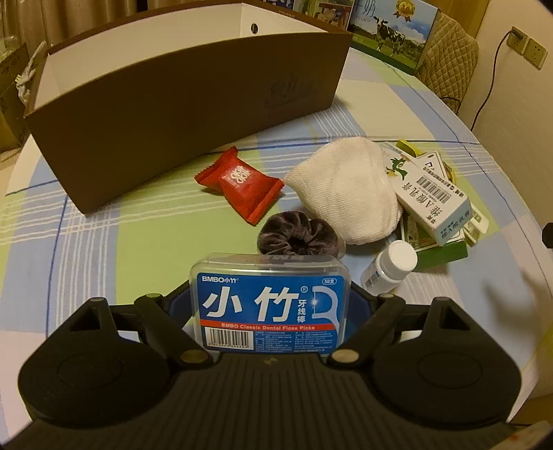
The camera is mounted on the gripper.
| camera-to-white cloth located at (346,194) distance (millimeters) | 182 |
| camera-to-dark scrunchie located at (297,237) distance (millimeters) | 177 |
| d_depth(the spot at (453,135), the white carton located at (432,197)) (millimeters) | 197 |
| Euclidean the small white bottle located at (391,267)–the red candy located at (240,183) (millimeters) | 136 |
| the spot at (189,19) behind the small white bottle located at (391,267) (depth) (millimeters) | 155 |
| sensor-to-blue dental floss box located at (271,306) distance (millimeters) | 118 |
| the red candy located at (240,183) z distance from camera (millimeters) | 216 |
| the open brown box located at (187,80) z distance from camera (millimeters) | 176 |
